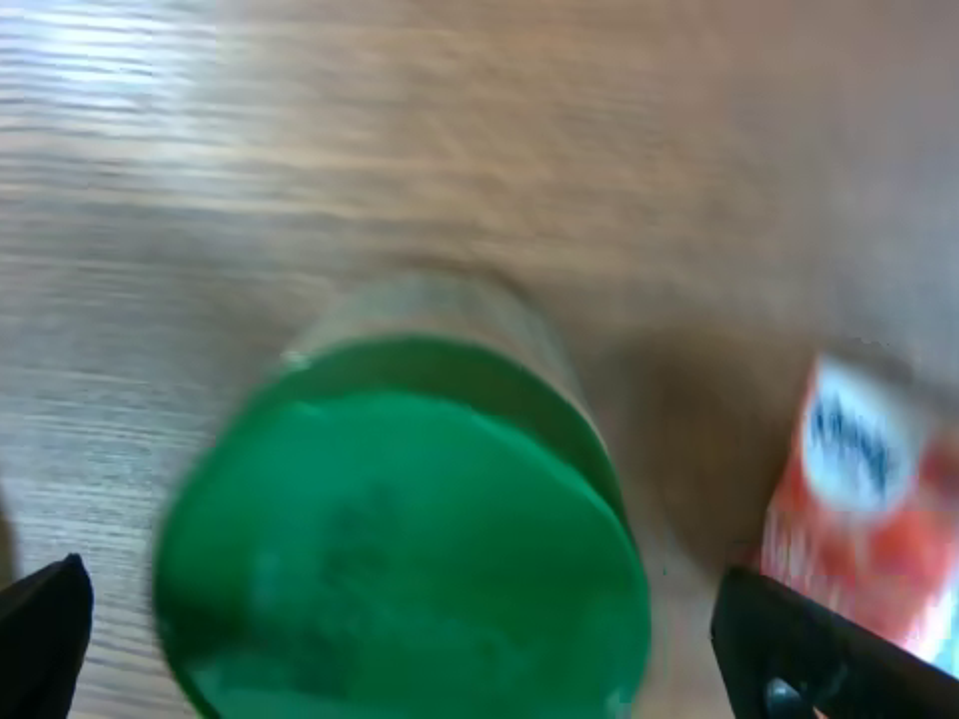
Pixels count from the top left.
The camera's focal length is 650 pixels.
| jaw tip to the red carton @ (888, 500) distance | 9.1 centimetres |
